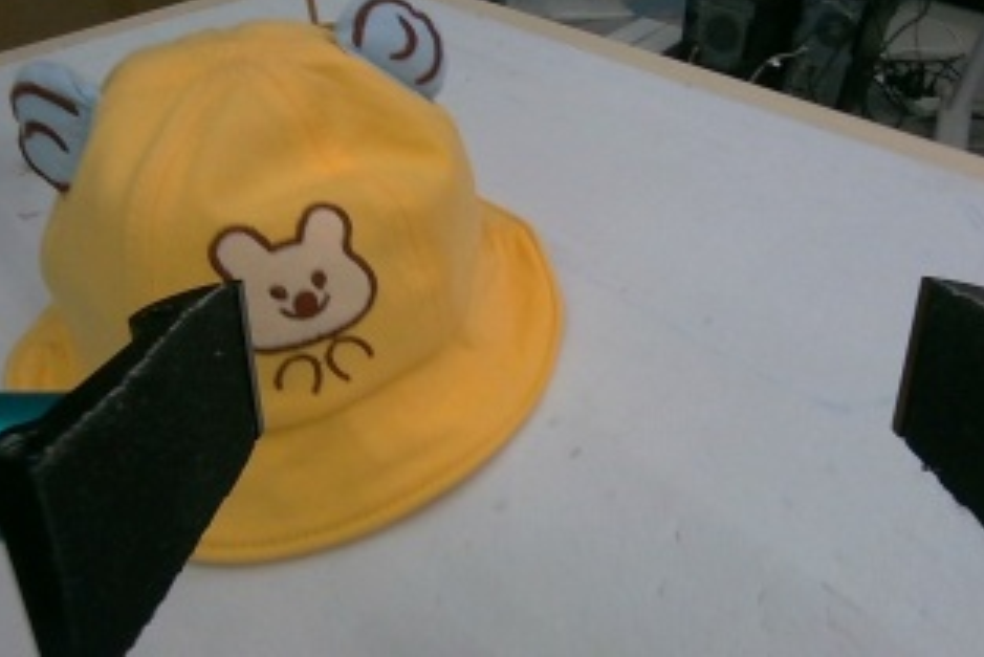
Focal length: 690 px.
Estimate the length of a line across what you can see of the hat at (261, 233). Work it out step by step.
True span ≈ 16.7 cm
Edge pixels: (221, 30), (323, 545)
Span in pixels = sqrt((323 - 221)^2 + (545 - 30)^2) = 525 px
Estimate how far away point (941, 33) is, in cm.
203.4
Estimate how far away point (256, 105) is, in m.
0.202
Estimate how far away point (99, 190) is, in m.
0.190
